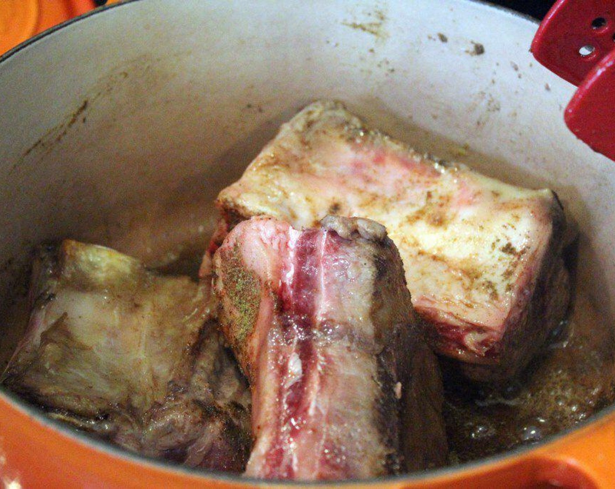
Q: How far is the raw rib meat seen at [430, 227] from me, looking through this camera, in centimetres? No need to be exact. Digits only.
A: 32
Q: distance camera point [32, 14]
In centimetres, please. No need to be exact. Digits only.
A: 34
Q: I want to know how far point [599, 279] is from the camera. In centimetres, please. No need to be exact. Digits only.
A: 33
